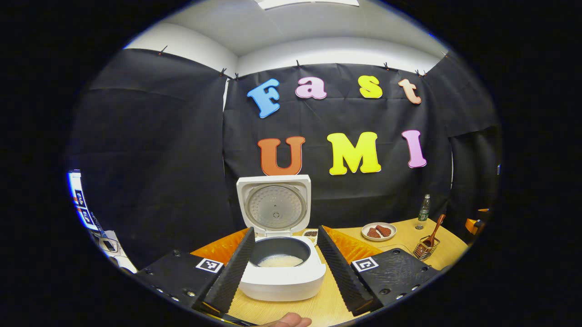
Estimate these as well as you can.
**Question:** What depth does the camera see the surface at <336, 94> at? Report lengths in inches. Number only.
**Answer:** 36.4

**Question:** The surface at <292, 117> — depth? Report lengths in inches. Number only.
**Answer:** 38.4

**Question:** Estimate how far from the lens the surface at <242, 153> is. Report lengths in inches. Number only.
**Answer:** 39.0

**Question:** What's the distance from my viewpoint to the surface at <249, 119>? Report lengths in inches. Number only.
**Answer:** 40.2

